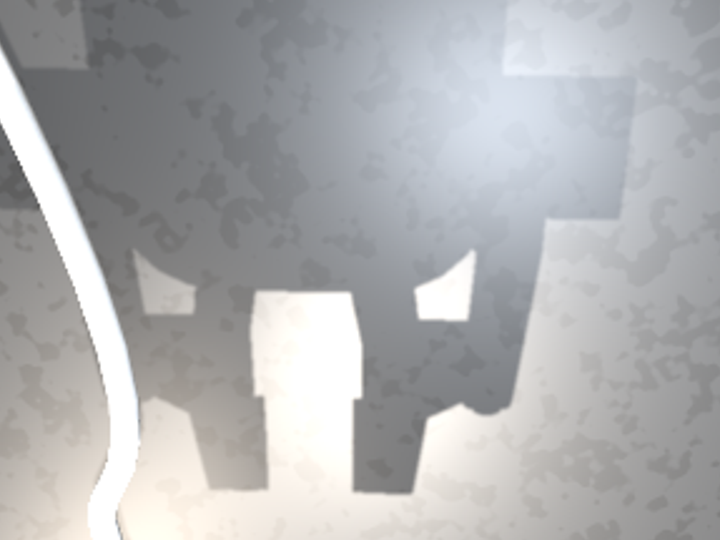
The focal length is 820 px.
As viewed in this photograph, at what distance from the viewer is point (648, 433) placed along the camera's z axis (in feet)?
0.448

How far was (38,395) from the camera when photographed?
137 mm

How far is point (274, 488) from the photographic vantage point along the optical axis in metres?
0.142

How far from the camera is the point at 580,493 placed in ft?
0.464

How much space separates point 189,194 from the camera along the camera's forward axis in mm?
123

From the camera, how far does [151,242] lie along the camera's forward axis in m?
0.126
